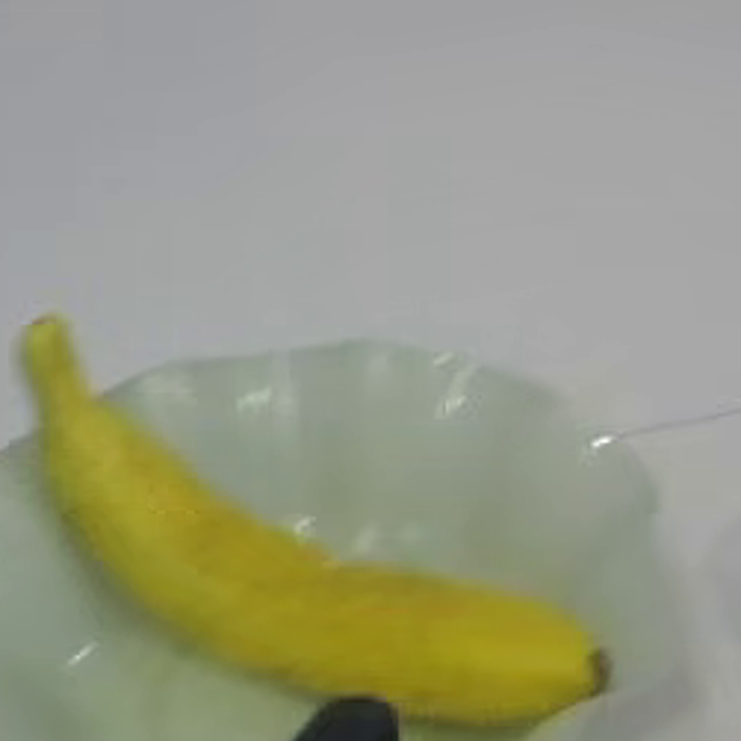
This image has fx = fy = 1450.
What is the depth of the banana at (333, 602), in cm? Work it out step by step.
True size: about 16.6 cm
Edge pixels: (41, 432), (533, 719)
Size in the image = sqrt((533 - 41)^2 + (719 - 432)^2) = 570 px
Distance from the camera = focal length * true size / size in the image = 1450 * 16.6 / 570 = 42.2 cm
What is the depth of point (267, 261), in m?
0.645
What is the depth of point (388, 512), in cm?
49.1
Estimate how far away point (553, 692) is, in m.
0.412
